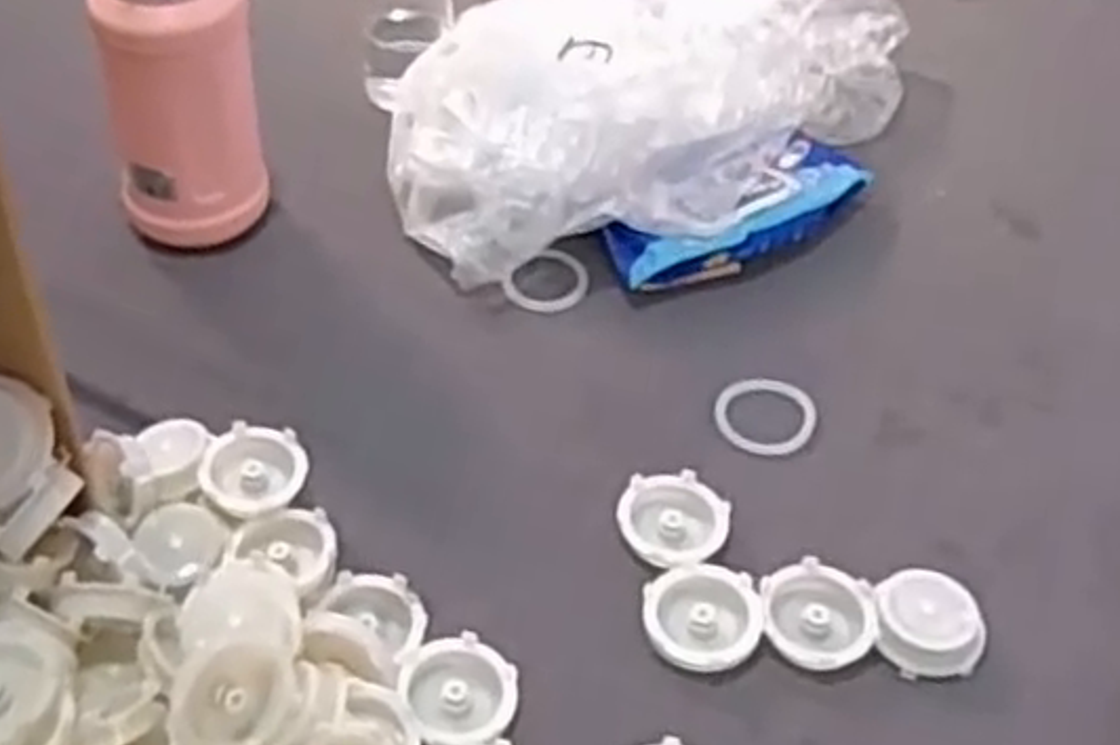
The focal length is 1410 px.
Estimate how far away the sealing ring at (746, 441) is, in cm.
83.3
